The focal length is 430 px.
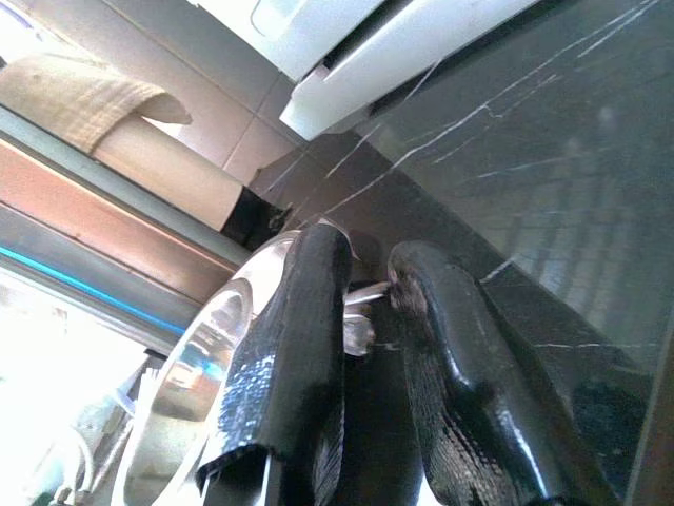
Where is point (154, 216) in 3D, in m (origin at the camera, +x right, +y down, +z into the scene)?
(-0.126, -0.022, 0.294)

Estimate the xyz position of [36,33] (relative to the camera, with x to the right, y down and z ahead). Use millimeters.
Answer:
(-314, -227, 445)

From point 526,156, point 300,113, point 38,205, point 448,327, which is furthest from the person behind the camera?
point 300,113

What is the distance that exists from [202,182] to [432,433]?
1.189 feet

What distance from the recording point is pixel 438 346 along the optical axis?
65 millimetres

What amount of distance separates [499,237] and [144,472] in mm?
209

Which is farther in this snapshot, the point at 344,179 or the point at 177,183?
the point at 177,183

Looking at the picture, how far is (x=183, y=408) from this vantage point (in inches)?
9.72

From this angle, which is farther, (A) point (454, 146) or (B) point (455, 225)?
(A) point (454, 146)

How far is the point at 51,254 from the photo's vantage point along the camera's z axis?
0.274m

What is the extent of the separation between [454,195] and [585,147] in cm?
5.4

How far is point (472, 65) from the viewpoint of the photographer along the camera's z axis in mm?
229

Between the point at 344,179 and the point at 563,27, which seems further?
the point at 344,179

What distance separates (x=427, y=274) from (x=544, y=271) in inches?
2.44

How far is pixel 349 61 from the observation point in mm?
354

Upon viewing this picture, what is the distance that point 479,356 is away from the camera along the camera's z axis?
2.37 inches

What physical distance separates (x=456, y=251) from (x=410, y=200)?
0.181 feet

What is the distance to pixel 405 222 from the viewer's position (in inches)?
7.82

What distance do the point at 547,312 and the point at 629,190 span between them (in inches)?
1.60

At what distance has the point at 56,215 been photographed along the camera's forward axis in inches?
10.65

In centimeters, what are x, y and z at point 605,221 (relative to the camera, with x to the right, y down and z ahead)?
(7.5, -0.7, 11.5)

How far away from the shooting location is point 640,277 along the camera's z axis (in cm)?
9.9

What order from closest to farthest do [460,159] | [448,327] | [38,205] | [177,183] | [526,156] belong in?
[448,327], [526,156], [460,159], [38,205], [177,183]
